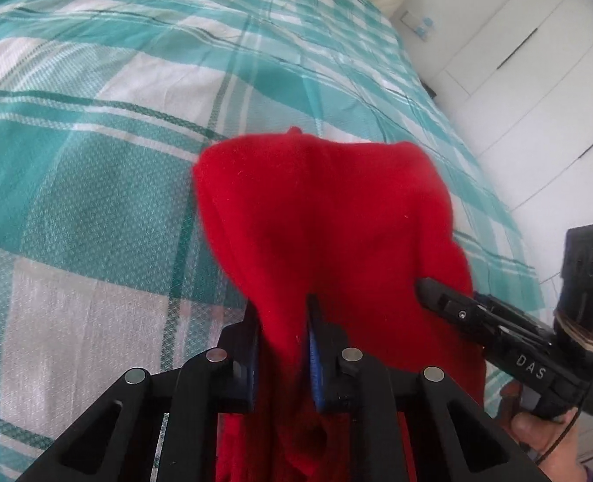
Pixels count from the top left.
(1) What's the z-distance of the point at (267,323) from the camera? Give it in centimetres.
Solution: 9.7 centimetres
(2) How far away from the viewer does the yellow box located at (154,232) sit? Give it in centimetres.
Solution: I can't answer that: there isn't a yellow box in the photo.
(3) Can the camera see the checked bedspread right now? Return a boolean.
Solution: True
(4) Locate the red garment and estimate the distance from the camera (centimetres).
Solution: (328,223), 13.7 centimetres
